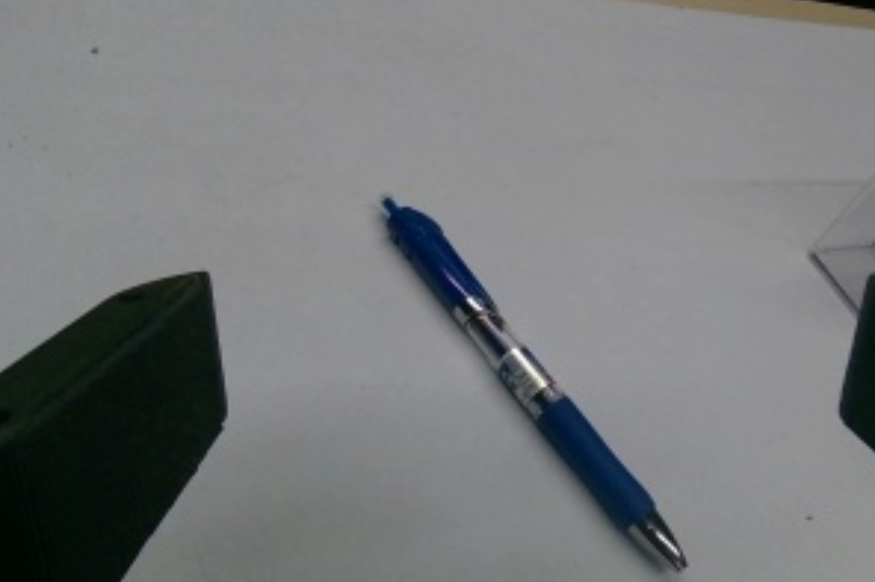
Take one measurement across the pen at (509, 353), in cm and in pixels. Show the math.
True size ≈ 14.8 cm
Endpoints: (387, 198), (677, 568)
Size in the image = √((677 - 387)² + (568 - 198)²) = 470 px
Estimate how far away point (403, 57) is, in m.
0.299
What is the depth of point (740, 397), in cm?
22.0
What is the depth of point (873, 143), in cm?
37.5
